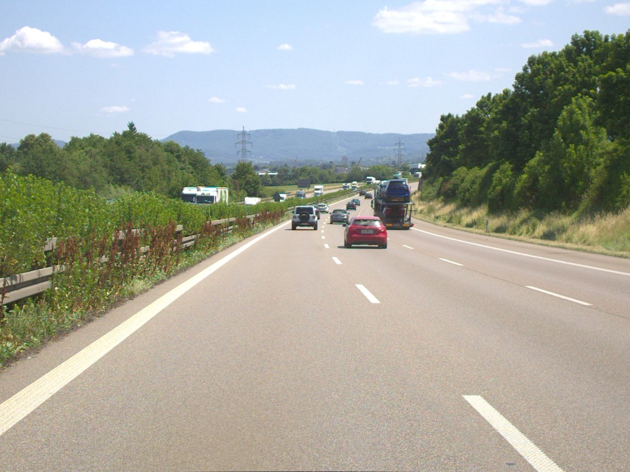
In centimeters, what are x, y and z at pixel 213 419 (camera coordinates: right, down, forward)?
(-75, 135, 995)

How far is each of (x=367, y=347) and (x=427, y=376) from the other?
275 cm

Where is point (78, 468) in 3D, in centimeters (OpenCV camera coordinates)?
(-140, 136, 794)

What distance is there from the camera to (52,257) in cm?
1843

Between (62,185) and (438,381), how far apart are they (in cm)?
974

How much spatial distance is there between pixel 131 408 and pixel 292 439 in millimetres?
1782

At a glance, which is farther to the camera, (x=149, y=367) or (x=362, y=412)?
(x=149, y=367)

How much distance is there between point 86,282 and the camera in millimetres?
19285

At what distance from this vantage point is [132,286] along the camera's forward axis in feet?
74.1

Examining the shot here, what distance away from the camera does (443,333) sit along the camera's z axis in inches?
680

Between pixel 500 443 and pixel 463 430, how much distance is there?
50cm

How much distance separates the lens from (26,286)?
16.8 m

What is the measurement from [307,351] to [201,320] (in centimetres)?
420

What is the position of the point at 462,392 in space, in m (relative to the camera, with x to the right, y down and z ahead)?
(1.28, 1.35, 11.72)

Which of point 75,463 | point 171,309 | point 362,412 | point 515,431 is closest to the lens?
point 75,463

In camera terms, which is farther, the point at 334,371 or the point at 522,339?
the point at 522,339

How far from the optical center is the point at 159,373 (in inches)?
503

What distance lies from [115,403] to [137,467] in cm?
266

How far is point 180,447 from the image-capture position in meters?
8.73

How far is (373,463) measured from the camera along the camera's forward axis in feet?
27.2

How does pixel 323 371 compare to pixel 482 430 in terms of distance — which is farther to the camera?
pixel 323 371

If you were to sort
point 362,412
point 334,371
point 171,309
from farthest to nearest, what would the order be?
point 171,309 → point 334,371 → point 362,412

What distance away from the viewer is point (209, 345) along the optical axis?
15419 mm
